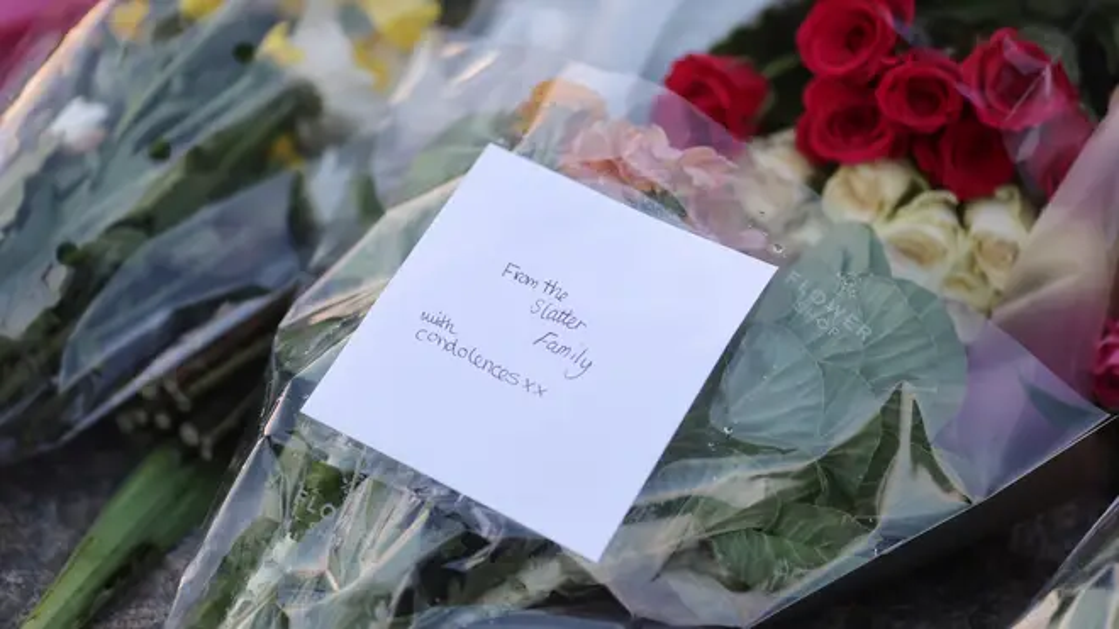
Distance of the pink flower at column 663, row 173 from the lens, in centimetres?
Answer:
81.2
How far away does the white note card at column 541, row 350 sit from the point where this was shot, in centimetres?
Answer:
75.6
depth of the red rose at column 1016, row 82
Report lengths in centimetres.
Answer:
83.4
What is the depth value of the green leaf at column 840, row 351, in centimetres?
Answer:
75.7
Camera distance of the cream rose at column 999, row 231, in centimetres?
Answer:
83.7
Depth estimate for the spot at column 916, row 238, please. Report lengths in centimetres.
Answer:
83.2
Please report the distance between the lens and the spot at column 1113, row 283. Report lengths in centimetres.
Answer:
81.4
Range to the spot at column 1094, row 202, in centimetres?
Answer:
81.9
